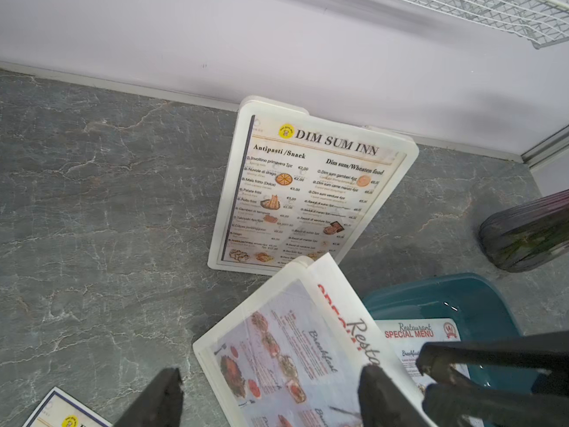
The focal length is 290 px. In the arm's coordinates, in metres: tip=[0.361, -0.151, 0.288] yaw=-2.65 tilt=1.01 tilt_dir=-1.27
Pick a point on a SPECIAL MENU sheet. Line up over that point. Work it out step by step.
SPECIAL MENU sheet: pixel (344, 318)
Going straight down, the gripper lands at: (193, 391)
Gap right in the image ≈ 0.064 m
Gap up in the image ≈ 0.034 m
Image right, in the arm's axes = (cos(yaw), sin(yaw)) = (cos(-2.65), sin(-2.65)) = (-0.882, -0.472)
Image up, in the arm's axes = (-sin(yaw), cos(yaw)) = (0.472, -0.882)
Move = gap right · image right + gap up · image up = 0.064 · (-0.882, -0.472) + 0.034 · (0.472, -0.882) = (-0.040, -0.060) m
Goal = tip + move = (0.361, -0.151) + (-0.040, -0.060) = (0.321, -0.211) m
Distance to move = √((-0.040)² + (-0.060)²) = 0.072 m
Lined up before the move (within 0.02 m)? 0.072 ≥ 0.02, so no
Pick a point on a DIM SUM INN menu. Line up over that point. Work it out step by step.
DIM SUM INN menu: pixel (304, 187)
Going straight down, the gripper lands at: (193, 391)
Gap right in the image ≈ 0.077 m
Gap up in the image ≈ 0.167 m
Image right, in the arm's axes = (cos(yaw), sin(yaw)) = (cos(-2.65), sin(-2.65)) = (-0.882, -0.472)
Image up, in the arm's axes = (-sin(yaw), cos(yaw)) = (0.472, -0.882)
Move = gap right · image right + gap up · image up = 0.077 · (-0.882, -0.472) + 0.167 · (0.472, -0.882) = (0.011, -0.184) m
Goal = tip + move = (0.361, -0.151) + (0.011, -0.184) = (0.372, -0.335) m
Distance to move = √(0.011² + (-0.184)²) = 0.184 m
Lined up before the move (within 0.02 m)? 0.184 ≥ 0.02, so no
